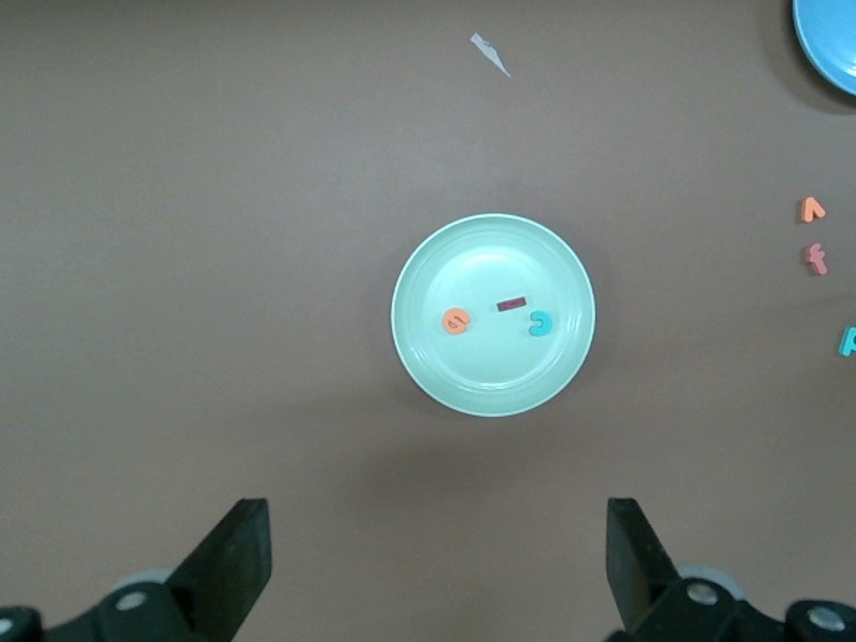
Q1. The green plate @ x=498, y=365 is to the right of the end effector, true? Write 1 for yes and 0 for no.
A1. 1

Q2. If the end effector travels 50 cm straight along where it's pointed, does it stop short of the green plate? Write 1 for yes and 0 for no.
A2. 0

